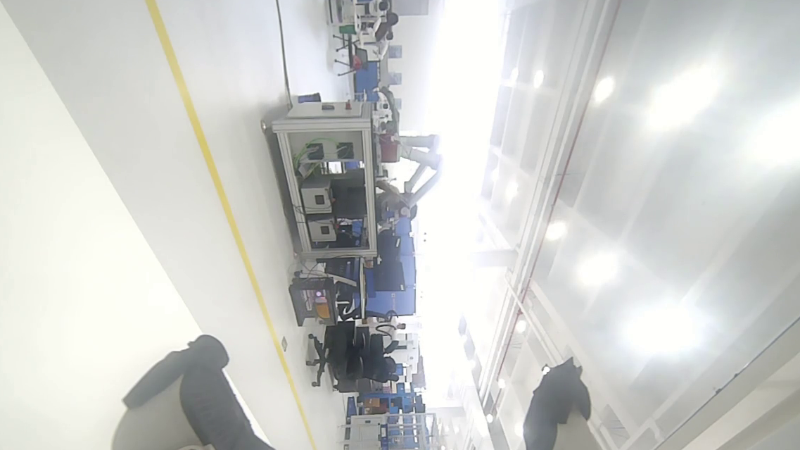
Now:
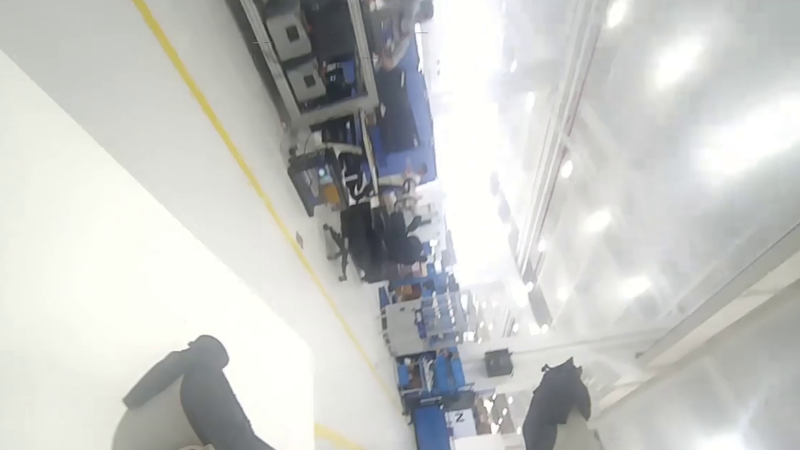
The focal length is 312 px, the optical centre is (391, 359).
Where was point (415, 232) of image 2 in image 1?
[391, 354]
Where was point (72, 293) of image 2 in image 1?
[95, 388]
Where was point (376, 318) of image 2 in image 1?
[340, 427]
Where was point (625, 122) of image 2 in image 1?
[565, 302]
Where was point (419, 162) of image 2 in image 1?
[402, 300]
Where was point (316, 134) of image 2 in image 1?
[321, 265]
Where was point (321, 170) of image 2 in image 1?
[318, 292]
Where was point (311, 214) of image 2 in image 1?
[300, 324]
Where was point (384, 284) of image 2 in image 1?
[354, 395]
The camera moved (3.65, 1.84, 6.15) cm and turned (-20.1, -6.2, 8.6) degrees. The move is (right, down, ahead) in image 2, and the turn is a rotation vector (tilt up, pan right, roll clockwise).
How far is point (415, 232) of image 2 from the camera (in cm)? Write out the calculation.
Same point in image 1: (391, 354)
Lens distortion: small
Corrected for the turn = (391, 354) rotated by (20.1, 6.2, -8.6) degrees = (417, 236)
Parallax in y = 236 − 232 = 4 px, too small to triangulate
Estimated depth ≈ 418.2 cm
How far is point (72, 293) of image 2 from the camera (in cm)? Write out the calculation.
Same point in image 1: (95, 388)
Lens distortion: small
Corrected for the turn = (95, 388) rotated by (20.1, 6.2, -8.6) degrees = (151, 318)
Parallax in x = 151 − 72 = 79 px
Pixels from centre = 151 − 391 = -240 px
Depth = (focal length × move right − pixels from centre × move ahead) / parallax = (312 × 3.65 − (-240) × 6.15) / 79 = (1138.8 − (-1476)) / 79 = 2614.8 / 79 = 33.1 cm
